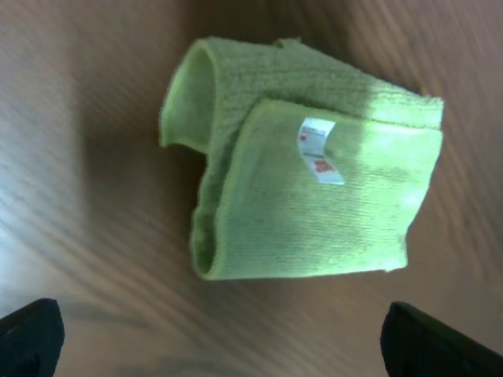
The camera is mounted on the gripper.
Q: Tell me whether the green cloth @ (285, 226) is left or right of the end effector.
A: Confirmed: right.
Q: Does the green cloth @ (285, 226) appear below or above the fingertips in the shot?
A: In the shot, the green cloth @ (285, 226) is above the fingertips.
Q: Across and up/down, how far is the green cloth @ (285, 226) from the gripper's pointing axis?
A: It's 35 millimetres to the right and 24 millimetres down.
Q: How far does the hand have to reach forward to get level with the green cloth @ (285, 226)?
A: That'd be 88 millimetres.
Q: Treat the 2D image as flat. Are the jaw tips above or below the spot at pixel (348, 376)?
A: The jaw tips appear above the spot at pixel (348, 376) in the 2D image.
